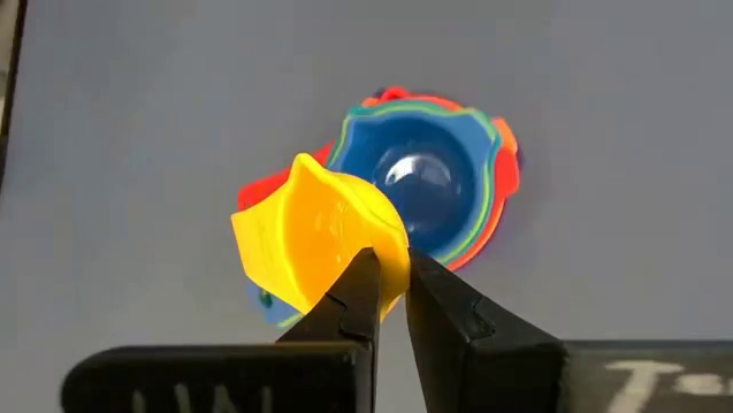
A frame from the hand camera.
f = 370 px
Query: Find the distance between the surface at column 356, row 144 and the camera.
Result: 6.0 in.
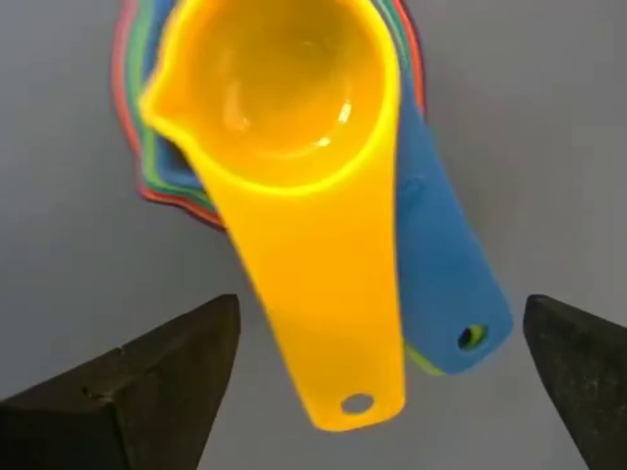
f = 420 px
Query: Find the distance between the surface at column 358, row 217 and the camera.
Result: 3.8 in.
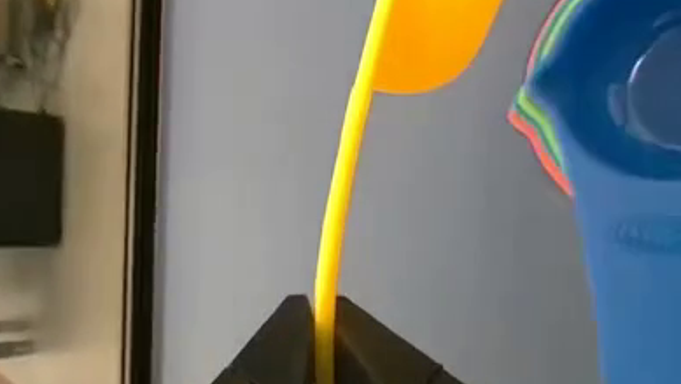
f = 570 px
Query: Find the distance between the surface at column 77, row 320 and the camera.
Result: 97.5 in.
